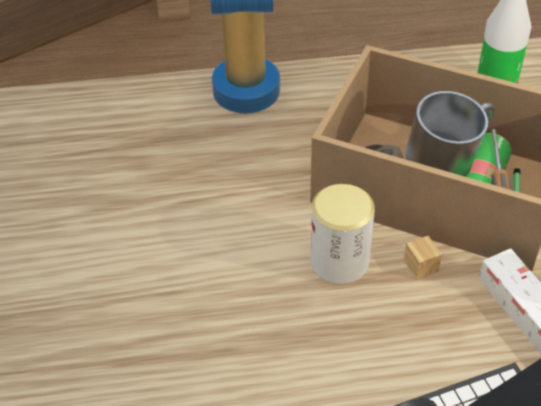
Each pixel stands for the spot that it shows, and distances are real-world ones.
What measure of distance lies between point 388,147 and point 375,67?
0.123m

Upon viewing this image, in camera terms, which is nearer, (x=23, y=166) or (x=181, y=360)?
(x=181, y=360)

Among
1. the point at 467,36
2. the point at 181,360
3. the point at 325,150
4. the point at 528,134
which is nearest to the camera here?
the point at 181,360

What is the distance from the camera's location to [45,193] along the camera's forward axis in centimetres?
127.6

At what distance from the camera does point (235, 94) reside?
1353 mm

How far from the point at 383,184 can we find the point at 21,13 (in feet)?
5.679

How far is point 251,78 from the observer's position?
1.352 m

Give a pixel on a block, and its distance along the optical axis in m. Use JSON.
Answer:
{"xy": [422, 257], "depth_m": 1.144}

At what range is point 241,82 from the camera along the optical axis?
1356mm

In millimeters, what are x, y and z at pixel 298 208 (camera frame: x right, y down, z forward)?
(38, 7, 1249)

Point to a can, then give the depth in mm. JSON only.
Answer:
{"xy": [341, 233], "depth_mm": 1087}

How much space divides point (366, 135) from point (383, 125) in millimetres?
33

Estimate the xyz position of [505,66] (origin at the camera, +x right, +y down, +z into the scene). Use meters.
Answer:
(0.327, -0.190, 1.301)

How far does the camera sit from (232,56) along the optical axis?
1.326 m

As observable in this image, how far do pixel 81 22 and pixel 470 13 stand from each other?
42.21 inches

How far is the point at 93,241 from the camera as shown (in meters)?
1.217

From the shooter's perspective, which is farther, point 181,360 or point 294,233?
point 294,233

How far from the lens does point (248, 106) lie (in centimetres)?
136.3

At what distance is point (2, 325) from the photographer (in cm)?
113.0
